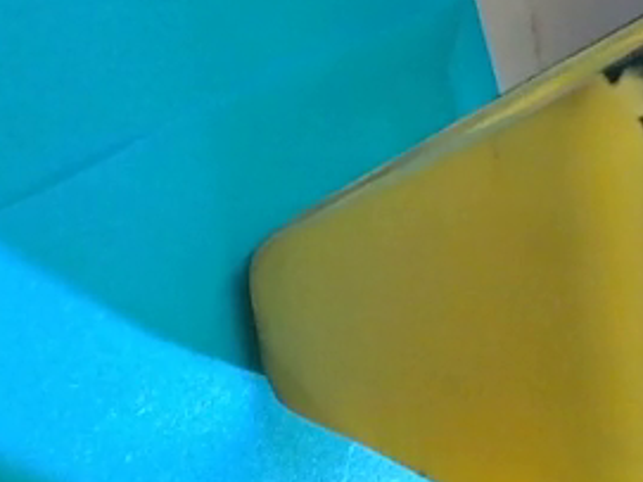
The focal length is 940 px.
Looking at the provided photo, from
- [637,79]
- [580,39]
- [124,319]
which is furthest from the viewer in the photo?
[580,39]

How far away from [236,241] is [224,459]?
0.02 metres

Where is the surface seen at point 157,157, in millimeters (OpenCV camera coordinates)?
(-13, -7, 79)

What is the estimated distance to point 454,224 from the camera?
6.6 cm

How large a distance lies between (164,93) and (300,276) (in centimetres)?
1.9

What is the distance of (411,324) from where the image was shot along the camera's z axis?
70 mm

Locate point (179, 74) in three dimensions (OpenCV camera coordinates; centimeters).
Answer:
(-1.2, -1.4, 8.1)

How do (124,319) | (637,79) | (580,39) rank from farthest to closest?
1. (580,39)
2. (124,319)
3. (637,79)

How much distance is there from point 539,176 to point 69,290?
0.121ft

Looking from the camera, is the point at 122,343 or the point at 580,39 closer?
the point at 122,343

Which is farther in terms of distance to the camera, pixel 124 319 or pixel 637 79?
pixel 124 319

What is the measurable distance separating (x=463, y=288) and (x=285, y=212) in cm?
2.6

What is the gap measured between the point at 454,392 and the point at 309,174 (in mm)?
30

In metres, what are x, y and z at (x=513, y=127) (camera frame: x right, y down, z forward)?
(0.013, -0.007, 0.061)

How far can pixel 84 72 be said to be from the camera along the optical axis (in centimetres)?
7.5

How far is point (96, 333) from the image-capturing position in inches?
2.95

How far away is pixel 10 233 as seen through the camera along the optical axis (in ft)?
0.23

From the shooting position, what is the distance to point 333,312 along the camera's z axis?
0.251ft

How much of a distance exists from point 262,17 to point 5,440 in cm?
4.3

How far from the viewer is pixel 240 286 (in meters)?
0.08

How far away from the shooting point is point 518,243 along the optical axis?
0.06m

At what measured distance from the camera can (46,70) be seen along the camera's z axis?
0.238 ft

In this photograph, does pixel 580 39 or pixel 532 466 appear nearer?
pixel 532 466
